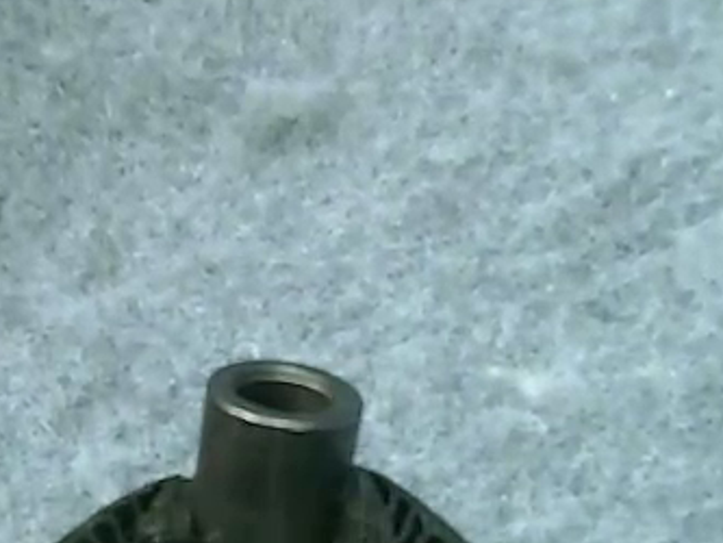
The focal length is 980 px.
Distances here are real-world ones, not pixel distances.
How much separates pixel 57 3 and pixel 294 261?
0.062m

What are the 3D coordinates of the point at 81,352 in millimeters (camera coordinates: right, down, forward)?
(-46, 13, 160)

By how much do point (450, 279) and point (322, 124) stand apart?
0.032 metres

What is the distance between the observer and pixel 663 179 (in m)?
0.148

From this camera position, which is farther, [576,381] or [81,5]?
[81,5]

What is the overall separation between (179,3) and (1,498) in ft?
0.287

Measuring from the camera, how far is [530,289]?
0.149 m

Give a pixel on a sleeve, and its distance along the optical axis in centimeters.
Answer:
(272, 489), 10.4 centimeters

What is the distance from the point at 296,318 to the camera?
154 mm

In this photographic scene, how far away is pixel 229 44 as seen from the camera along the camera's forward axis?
161mm

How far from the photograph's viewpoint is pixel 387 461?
14.9cm

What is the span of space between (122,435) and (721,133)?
10.3 cm

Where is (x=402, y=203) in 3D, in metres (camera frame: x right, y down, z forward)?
(0.006, -0.011, 0.154)

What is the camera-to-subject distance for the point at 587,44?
15.2 centimetres

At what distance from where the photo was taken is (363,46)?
158mm

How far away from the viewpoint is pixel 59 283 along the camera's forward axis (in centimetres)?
16.2

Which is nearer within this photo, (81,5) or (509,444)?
(509,444)
